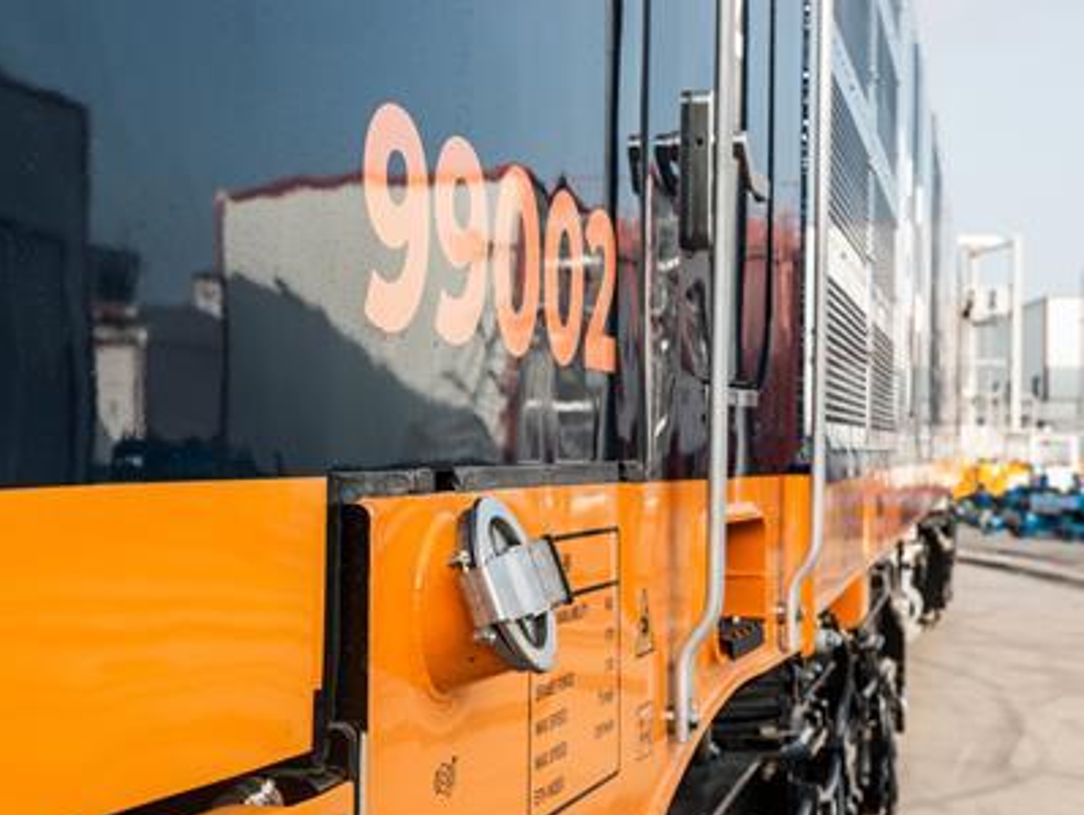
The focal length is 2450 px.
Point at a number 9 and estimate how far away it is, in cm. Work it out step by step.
Location: (396, 216)
Endpoints: (393, 104), (399, 331)
Apparent span = √((399 − 393)² + (331 − 104)²) = 227 px
Real span ≈ 20.9 cm
Depth = focal length × real span / apparent span = 2450 × 20.9 / 227 = 225.6 cm
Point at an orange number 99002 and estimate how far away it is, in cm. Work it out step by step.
Location: (480, 249)
Endpoints: (363, 164), (614, 342)
Apparent span = √((614 − 363)² + (342 − 164)²) = 308 px
Real span ≈ 30.1 cm
Depth = focal length × real span / apparent span = 2450 × 30.1 / 308 = 239.4 cm
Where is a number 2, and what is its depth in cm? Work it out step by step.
Location: (606, 295)
Endpoints: (600, 372), (603, 211)
Apparent span = √((603 − 600)² + (372 − 211)²) = 161 px
Real span ≈ 18.7 cm
Depth = focal length × real span / apparent span = 2450 × 18.7 / 161 = 284.6 cm
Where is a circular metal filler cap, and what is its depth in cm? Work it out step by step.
Location: (510, 587)
Endpoints: (483, 497), (540, 671)
Apparent span = √((540 − 483)² + (671 − 497)²) = 183 px
Real span ≈ 17.4 cm
Depth = focal length × real span / apparent span = 2450 × 17.4 / 183 = 233.0 cm
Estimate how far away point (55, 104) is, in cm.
181.4
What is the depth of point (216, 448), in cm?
198.2
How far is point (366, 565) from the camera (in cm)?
219.9
